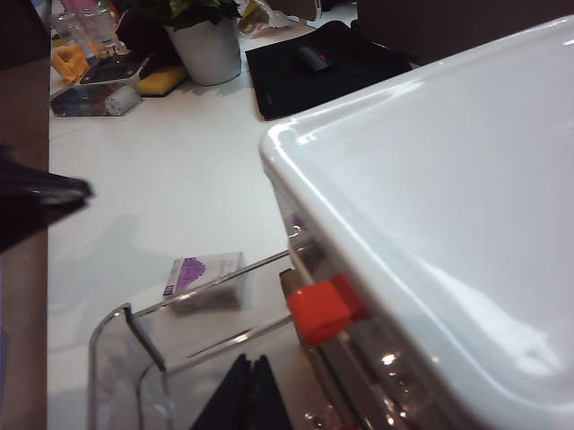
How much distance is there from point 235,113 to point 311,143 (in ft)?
2.21

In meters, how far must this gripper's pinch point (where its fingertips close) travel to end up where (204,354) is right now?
0.30

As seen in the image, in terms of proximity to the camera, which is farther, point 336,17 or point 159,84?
point 336,17

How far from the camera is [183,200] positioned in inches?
22.96

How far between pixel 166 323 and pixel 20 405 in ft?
0.52

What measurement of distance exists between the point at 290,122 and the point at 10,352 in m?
0.47

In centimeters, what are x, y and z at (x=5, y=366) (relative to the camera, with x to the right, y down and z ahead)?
(-30.6, 16.4, 43.4)

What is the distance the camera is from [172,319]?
0.42 m

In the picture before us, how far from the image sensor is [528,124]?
133 mm

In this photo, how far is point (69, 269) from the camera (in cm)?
51.3

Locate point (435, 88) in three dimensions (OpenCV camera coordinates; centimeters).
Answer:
(5.4, -4.7, 15.4)

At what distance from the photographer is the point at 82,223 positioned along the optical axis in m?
0.59

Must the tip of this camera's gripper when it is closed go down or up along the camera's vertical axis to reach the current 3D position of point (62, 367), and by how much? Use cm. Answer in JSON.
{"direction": "down", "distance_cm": 11.3}

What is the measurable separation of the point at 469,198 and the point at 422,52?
741 millimetres

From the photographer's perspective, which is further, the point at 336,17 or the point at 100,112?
the point at 336,17

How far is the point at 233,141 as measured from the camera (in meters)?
0.70

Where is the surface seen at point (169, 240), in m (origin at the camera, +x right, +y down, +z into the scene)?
(-0.155, 0.034, 0.519)

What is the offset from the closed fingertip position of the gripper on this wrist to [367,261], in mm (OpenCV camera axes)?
(27, -26, 1)

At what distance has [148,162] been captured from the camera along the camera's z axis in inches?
27.41

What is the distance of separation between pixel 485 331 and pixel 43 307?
0.55 meters

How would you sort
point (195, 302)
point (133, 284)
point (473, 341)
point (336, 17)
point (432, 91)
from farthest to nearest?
point (336, 17) → point (133, 284) → point (195, 302) → point (432, 91) → point (473, 341)

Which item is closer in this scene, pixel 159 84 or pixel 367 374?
pixel 367 374

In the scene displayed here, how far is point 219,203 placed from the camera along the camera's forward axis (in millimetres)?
560

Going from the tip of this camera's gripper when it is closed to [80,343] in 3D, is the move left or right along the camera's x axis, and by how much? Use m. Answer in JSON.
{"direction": "left", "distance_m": 0.206}

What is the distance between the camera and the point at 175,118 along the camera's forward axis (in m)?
0.82

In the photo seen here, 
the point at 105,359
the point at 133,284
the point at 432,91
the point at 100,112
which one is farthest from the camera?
the point at 100,112

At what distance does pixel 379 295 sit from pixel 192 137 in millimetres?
695
